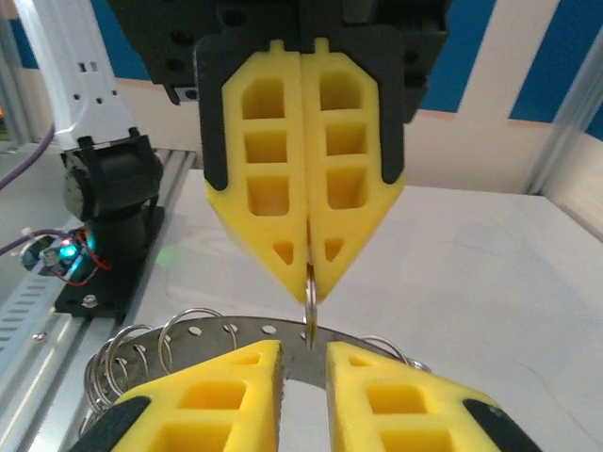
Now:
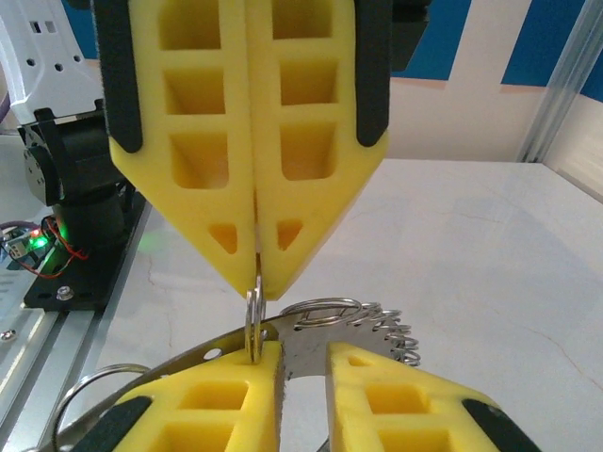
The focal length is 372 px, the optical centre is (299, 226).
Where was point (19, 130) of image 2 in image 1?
[61, 155]
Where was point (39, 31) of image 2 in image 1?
[84, 70]
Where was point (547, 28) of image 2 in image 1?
[555, 69]
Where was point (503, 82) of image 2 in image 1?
[511, 117]
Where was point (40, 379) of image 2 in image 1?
[67, 379]
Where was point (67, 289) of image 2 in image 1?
[92, 297]
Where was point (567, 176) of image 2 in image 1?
[569, 211]
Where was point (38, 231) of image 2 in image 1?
[68, 241]
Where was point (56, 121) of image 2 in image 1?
[94, 147]
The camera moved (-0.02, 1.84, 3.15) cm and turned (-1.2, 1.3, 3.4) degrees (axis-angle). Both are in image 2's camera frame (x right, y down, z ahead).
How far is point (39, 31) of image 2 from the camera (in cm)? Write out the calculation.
In image 1: (84, 70)
Lens distortion: small
With the camera's turn undone = (84, 70) rotated by (1.2, -1.3, -3.4) degrees = (61, 72)
Shift in y = 72 - 31 = 41 px
Pixels from centre = 72 - 226 = -154 px
Depth = (focal length × move down - pixels from centre × move ahead) / shift = (372 × 1.84 - (-154) × 3.15) / 41 = (684.48 - (-485.1)) / 41 = 1169.58 / 41 = 28.5 cm
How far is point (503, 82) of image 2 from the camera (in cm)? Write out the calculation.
In image 1: (511, 117)
Lens distortion: small
With the camera's turn undone = (511, 117) rotated by (1.2, -1.3, -3.4) degrees = (494, 98)
Shift in y = 98 - 82 = 16 px
Pixels from centre = 98 - 226 = -128 px
Depth = (focal length × move down - pixels from centre × move ahead) / shift = (372 × 1.84 - (-128) × 3.15) / 16 = (684.48 - (-403.2)) / 16 = 1087.68 / 16 = 68.0 cm
